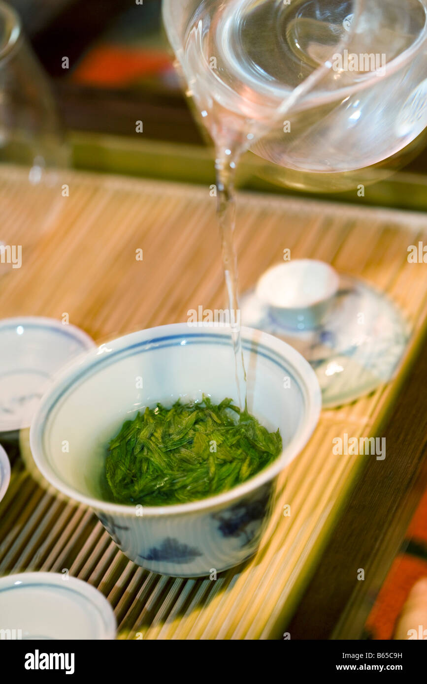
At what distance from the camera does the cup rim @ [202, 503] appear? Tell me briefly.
Roughly 34.4 cm.
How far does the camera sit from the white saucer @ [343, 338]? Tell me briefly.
Around 46.6 cm.
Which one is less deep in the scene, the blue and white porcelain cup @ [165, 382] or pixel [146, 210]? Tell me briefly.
the blue and white porcelain cup @ [165, 382]
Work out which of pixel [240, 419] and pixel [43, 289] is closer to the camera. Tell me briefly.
Going with pixel [240, 419].
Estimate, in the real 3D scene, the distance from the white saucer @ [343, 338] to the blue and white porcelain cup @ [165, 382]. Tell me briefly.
Close to 9.7 cm.
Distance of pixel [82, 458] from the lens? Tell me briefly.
The camera is 38.1 cm from pixel [82, 458].
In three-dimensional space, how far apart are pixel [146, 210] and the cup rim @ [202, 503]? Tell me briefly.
23.1 cm or so.
